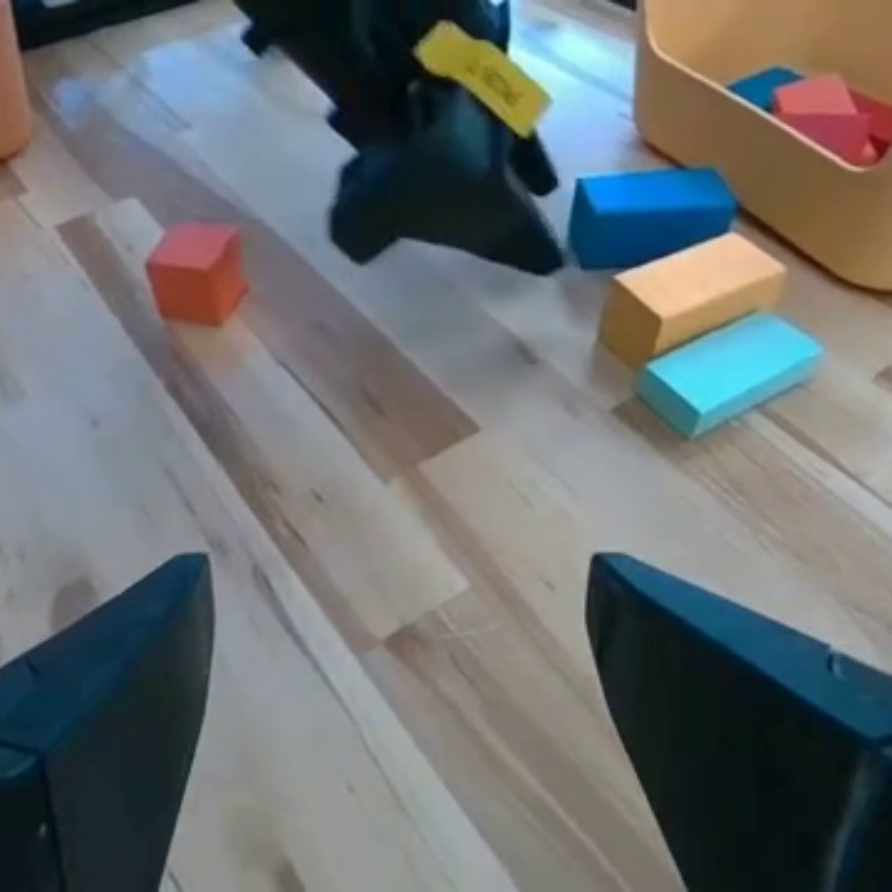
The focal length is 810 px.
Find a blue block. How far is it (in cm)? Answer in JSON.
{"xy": [729, 370], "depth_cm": 28.7}
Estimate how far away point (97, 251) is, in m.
0.385
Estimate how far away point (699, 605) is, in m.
0.087
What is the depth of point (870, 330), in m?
0.319
